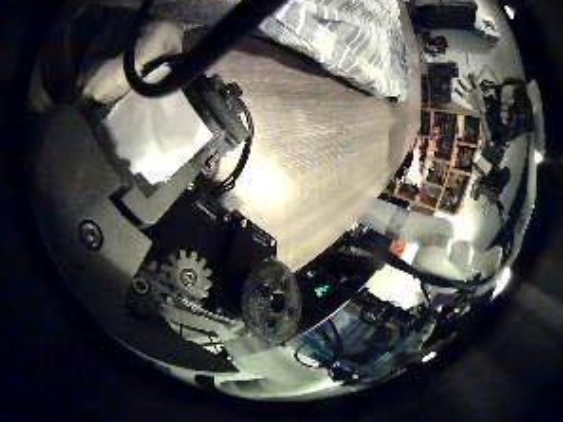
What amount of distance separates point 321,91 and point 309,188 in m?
0.095

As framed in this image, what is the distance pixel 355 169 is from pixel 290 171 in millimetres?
114

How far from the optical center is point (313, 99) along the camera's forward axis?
93mm

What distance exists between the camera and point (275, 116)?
3.39 inches

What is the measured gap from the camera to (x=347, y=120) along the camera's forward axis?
12.7 centimetres

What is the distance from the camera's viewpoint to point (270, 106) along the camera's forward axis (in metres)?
0.080

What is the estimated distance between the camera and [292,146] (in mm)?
108

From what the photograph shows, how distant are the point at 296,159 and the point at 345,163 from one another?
0.265 feet

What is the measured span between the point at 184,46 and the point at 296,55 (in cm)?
8.3

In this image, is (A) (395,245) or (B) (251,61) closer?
(B) (251,61)

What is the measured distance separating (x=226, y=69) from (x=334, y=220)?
0.711 feet

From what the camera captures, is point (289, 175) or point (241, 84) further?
point (289, 175)

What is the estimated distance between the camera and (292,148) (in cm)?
10.9

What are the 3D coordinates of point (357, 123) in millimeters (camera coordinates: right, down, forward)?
(96, -98, 140)

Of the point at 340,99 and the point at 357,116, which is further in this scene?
the point at 357,116

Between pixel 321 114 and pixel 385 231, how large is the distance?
402 mm

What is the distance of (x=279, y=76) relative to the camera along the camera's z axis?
0.226 ft

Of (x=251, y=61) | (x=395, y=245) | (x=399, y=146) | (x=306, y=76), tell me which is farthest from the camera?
(x=395, y=245)

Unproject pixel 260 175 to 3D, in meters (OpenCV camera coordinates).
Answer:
(-0.016, -0.026, 0.107)

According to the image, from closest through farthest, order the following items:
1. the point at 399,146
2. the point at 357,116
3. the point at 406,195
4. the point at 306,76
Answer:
the point at 306,76 < the point at 357,116 < the point at 399,146 < the point at 406,195

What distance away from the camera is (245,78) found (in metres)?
0.061

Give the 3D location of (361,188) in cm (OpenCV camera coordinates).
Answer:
(12.9, -2.8, 21.9)

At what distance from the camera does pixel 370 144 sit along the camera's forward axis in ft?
0.590
